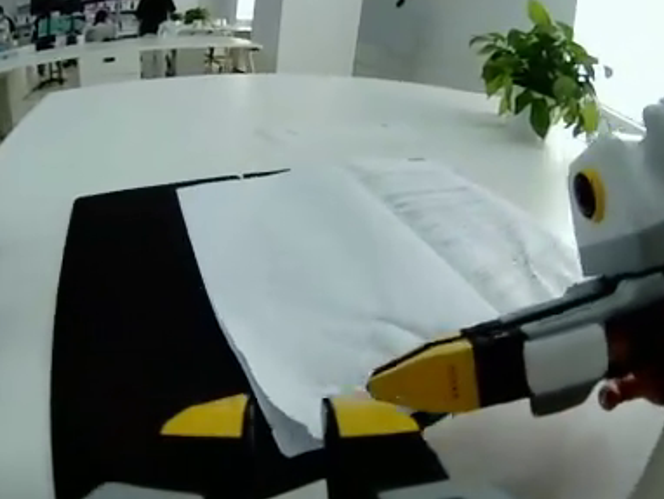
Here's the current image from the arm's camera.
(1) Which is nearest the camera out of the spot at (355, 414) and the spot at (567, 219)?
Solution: the spot at (355, 414)
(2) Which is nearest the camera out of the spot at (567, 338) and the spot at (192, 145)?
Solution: the spot at (567, 338)
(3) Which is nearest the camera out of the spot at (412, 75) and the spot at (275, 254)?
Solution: the spot at (275, 254)
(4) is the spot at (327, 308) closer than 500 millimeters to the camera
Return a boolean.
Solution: true
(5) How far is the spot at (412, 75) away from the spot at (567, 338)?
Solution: 3412 millimeters
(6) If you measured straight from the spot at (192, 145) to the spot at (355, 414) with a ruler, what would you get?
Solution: 456 millimeters
